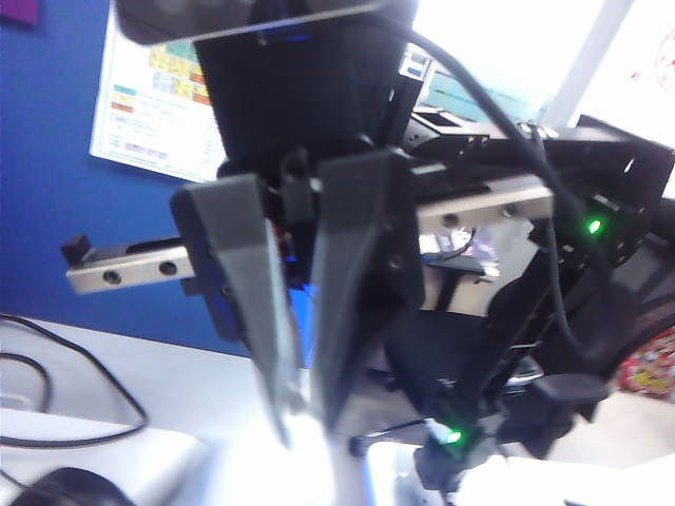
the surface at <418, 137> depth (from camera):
0.262 m
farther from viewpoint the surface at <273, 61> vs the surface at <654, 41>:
the surface at <654, 41>
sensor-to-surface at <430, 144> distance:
0.264 m
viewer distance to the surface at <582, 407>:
1.363 m
